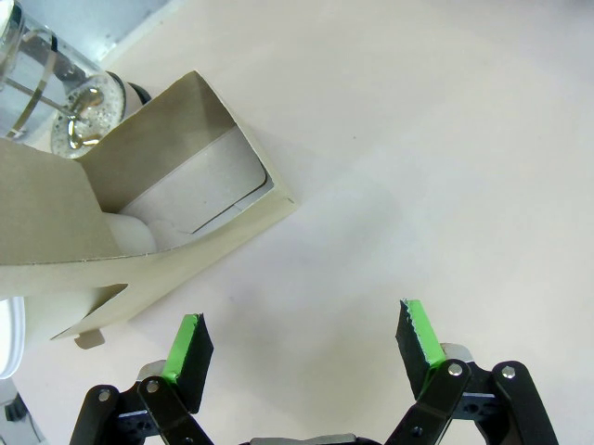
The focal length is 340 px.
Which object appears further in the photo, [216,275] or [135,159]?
[216,275]

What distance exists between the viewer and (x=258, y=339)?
24.3 centimetres

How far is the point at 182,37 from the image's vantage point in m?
0.27

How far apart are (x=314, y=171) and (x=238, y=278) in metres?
0.10

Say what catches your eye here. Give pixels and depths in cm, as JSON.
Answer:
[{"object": "carrier", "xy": [158, 222], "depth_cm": 26.2}]

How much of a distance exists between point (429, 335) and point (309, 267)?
5.52 inches

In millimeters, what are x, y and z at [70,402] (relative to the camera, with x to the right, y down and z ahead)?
(-244, 189, 267)

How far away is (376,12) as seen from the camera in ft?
0.81

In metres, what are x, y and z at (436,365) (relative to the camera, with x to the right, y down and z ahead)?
(0.043, 0.043, 0.092)

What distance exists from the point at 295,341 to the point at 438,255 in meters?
0.12

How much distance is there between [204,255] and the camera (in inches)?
8.33

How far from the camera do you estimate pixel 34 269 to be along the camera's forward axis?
0.09 meters

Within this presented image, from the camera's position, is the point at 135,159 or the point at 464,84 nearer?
the point at 135,159

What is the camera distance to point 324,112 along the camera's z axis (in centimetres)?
24.8

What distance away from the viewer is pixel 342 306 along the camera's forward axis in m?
0.24

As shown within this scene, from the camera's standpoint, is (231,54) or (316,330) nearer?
(316,330)

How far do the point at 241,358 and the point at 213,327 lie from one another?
3.3cm

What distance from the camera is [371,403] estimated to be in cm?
22.6
